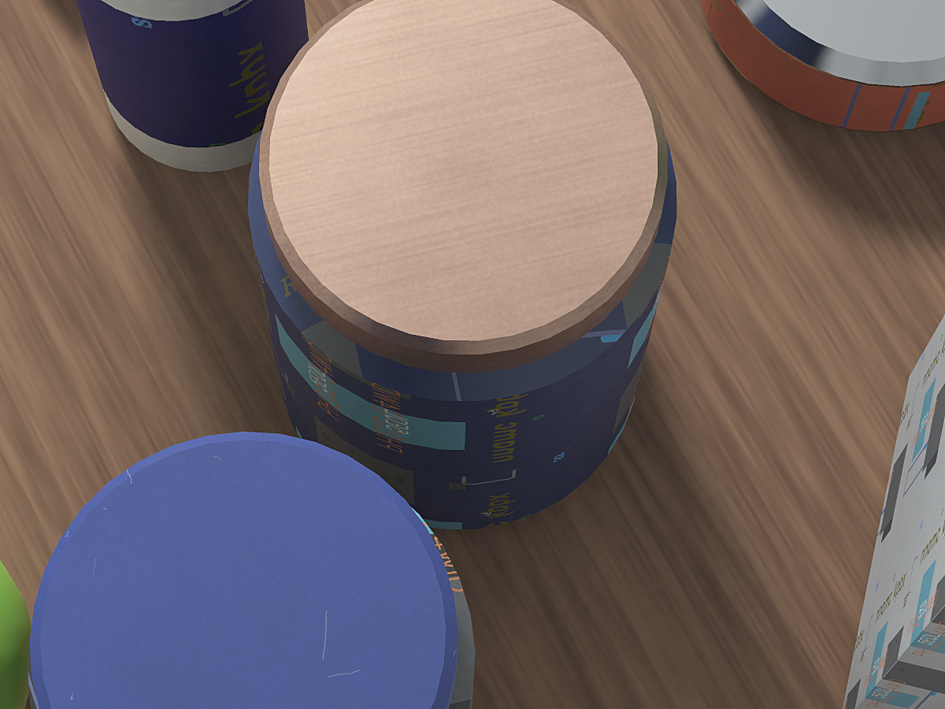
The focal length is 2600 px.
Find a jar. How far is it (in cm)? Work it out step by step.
Location: (463, 246)
Edges: (257, 264), (667, 264)
Size in the image = 667 - 257 = 410 px
Physical size: about 7.8 cm
Distance from the camera = focal length * physical size / size in the image = 2600 * 7.8 / 410 = 49.5 cm
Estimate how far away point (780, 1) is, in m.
0.588
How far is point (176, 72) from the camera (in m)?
0.557
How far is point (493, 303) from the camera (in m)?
0.471
